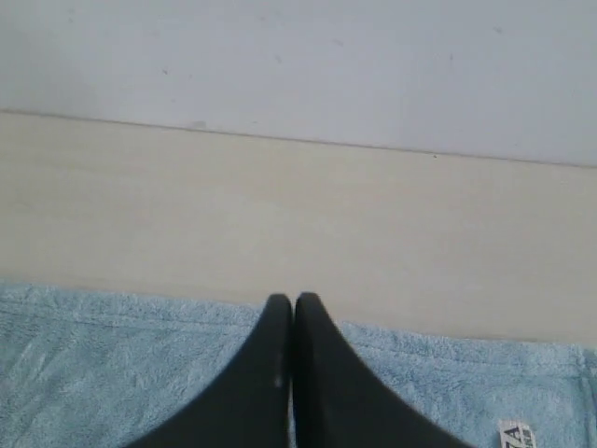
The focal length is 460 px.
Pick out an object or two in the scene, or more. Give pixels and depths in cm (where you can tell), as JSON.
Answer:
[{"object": "towel", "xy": [113, 365], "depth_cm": 30.9}, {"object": "label", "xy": [515, 435]}]

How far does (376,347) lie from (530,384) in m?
0.095

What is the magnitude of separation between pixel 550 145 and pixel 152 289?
333 millimetres

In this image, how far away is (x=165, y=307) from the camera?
32.7 centimetres

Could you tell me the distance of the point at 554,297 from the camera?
12.51 inches

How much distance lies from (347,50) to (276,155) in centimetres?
11.1

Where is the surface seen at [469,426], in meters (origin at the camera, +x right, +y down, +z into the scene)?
(0.103, 0.132, 0.278)

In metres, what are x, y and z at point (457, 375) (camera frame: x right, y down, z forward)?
(0.102, 0.108, 0.293)

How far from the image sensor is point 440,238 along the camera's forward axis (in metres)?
0.346

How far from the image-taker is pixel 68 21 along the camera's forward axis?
0.345 meters

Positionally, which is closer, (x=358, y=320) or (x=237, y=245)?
(x=358, y=320)

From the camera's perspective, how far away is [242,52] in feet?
1.125

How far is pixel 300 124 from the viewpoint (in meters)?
0.402

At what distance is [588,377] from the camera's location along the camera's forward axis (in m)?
0.288

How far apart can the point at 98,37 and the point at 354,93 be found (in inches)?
7.93

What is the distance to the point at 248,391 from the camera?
7.3 cm

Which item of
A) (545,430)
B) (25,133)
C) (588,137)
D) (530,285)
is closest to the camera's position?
(545,430)

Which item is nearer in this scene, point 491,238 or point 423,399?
point 423,399
